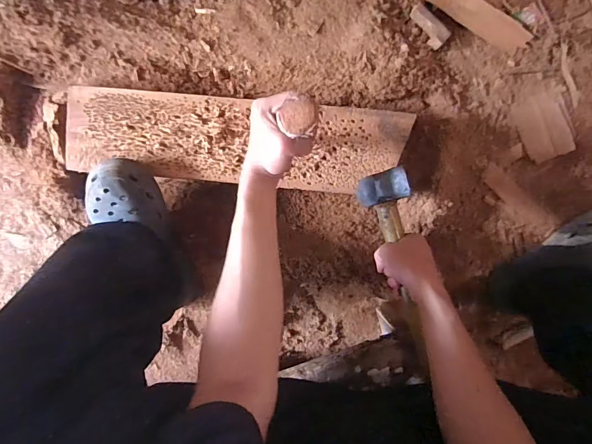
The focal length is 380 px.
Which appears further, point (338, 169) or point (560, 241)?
point (560, 241)

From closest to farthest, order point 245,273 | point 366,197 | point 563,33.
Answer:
1. point 245,273
2. point 366,197
3. point 563,33

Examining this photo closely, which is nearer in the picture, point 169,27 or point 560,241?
point 169,27

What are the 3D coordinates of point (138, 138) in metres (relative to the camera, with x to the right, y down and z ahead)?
(-0.231, -0.122, 0.562)

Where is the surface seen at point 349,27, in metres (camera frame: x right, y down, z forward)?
(0.083, -0.299, 0.591)

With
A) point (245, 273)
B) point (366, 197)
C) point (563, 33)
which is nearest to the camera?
point (245, 273)

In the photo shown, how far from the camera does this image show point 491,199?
678 millimetres

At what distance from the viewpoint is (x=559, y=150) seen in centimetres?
65.6

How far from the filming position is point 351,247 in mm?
631

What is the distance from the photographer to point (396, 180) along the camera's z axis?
495 mm

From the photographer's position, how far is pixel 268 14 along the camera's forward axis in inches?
22.33

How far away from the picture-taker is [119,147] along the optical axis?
21.98 inches

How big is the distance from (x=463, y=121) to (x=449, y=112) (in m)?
0.030

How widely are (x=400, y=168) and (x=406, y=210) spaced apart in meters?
0.162

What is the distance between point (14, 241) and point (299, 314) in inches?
19.13

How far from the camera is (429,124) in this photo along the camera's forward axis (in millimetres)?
634

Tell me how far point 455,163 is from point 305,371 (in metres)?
0.413

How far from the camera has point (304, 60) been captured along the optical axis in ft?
1.942

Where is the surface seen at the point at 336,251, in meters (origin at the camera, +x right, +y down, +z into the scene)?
(0.066, 0.049, 0.633)

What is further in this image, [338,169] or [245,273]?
[338,169]

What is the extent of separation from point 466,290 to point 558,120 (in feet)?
1.092

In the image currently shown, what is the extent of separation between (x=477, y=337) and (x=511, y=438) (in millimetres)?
403

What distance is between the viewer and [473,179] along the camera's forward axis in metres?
0.665
